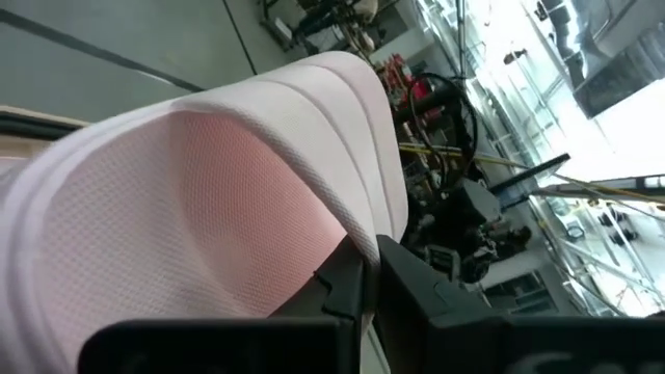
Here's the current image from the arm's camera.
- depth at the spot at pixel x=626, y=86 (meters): 2.6
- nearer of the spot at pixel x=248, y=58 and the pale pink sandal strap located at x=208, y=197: pale pink sandal strap located at x=208, y=197
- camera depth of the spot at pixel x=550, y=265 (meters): 4.6
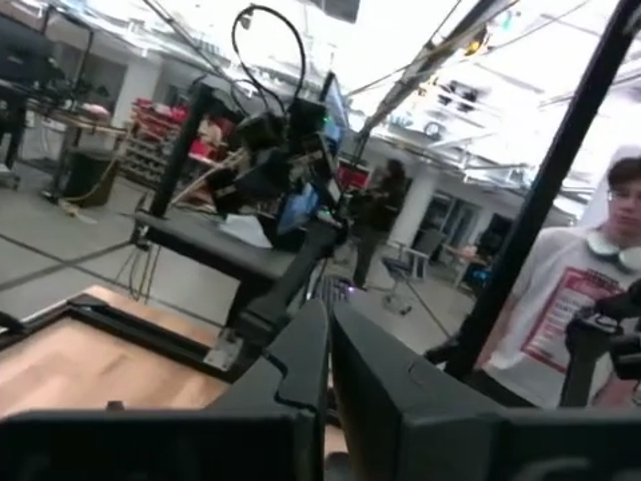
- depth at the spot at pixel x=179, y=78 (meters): 4.3
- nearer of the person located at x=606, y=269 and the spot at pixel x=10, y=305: person located at x=606, y=269
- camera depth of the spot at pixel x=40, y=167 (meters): 4.0
